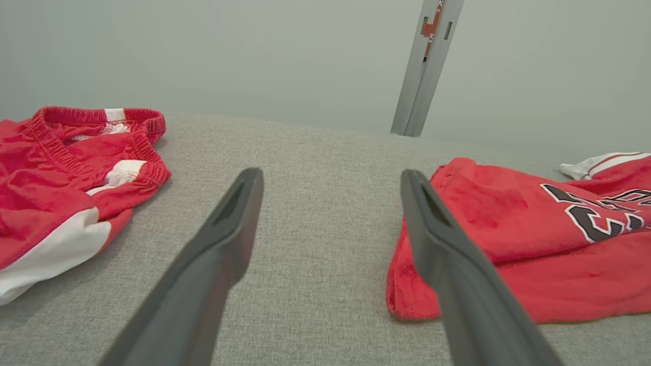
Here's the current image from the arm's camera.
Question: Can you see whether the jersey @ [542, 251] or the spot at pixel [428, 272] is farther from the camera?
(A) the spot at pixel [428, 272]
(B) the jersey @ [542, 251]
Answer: B

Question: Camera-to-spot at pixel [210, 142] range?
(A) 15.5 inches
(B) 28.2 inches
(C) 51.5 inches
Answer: A

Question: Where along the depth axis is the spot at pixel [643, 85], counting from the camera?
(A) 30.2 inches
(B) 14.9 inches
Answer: A

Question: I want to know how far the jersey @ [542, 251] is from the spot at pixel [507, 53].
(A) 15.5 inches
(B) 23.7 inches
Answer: B

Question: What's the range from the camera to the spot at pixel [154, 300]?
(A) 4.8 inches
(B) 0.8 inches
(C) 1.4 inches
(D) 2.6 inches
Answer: D

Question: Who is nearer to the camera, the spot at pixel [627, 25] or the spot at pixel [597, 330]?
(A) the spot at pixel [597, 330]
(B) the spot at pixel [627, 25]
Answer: A

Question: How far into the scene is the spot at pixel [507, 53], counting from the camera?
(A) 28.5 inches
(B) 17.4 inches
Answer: A

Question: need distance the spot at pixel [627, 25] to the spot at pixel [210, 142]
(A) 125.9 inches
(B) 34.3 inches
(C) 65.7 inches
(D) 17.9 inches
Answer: B

